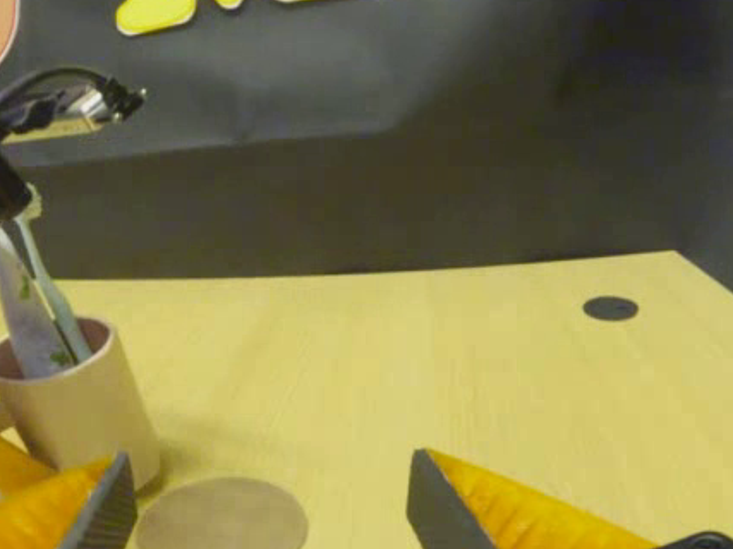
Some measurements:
How far does the camera sit from the surface at [714, 258]?
Answer: around 552 millimeters
depth from camera for the surface at [59, 354]
Answer: around 265 millimeters
depth from camera for the surface at [407, 285]
Answer: around 599 millimeters
